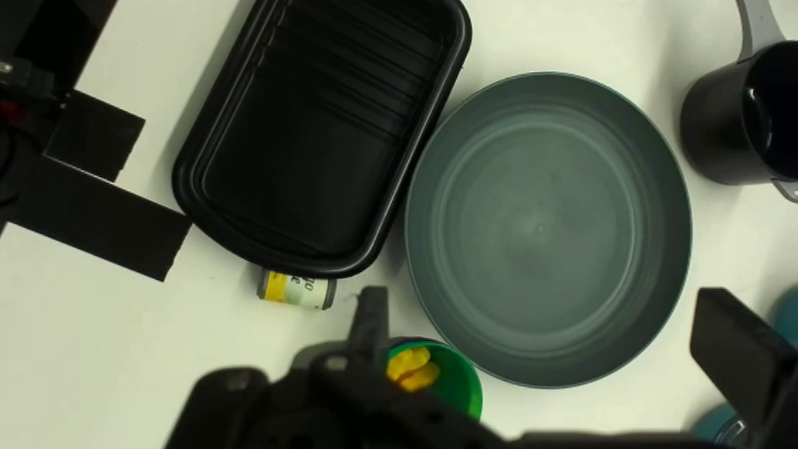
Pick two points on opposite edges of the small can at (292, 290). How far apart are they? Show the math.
True size: about 5.4 cm
Edge pixels: (258, 285), (334, 296)
Apparent size = sqrt((334 - 258)^2 + (296 - 285)^2) = 77 px
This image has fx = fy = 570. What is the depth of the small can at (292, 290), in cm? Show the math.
Depth = focal length * true size / apparent size = 570 * 5.4 / 77 = 40.0 cm
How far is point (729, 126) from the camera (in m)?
0.470
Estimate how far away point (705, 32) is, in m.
0.537
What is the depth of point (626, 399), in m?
0.509
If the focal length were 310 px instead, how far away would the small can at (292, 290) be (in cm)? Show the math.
Depth = focal length * true size / apparent size = 310 * 5.4 / 77 = 21.7 cm
